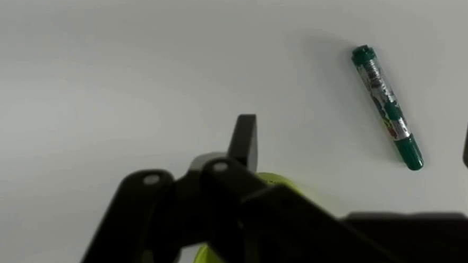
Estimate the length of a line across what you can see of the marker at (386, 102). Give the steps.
Physical span ~ 12.3 cm
Edge pixels: (358, 46), (420, 169)
Span in the image = sqrt((420 - 358)**2 + (169 - 46)**2) = 138 px
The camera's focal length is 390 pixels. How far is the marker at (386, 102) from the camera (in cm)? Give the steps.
Depth = focal length * physical span / span in the image = 390 * 12.3 / 138 = 34.8 cm
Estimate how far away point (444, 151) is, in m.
0.35
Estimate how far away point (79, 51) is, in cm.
34.5
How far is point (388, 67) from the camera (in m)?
0.34
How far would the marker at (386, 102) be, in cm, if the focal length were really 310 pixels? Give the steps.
Depth = focal length * physical span / span in the image = 310 * 12.3 / 138 = 27.6 cm
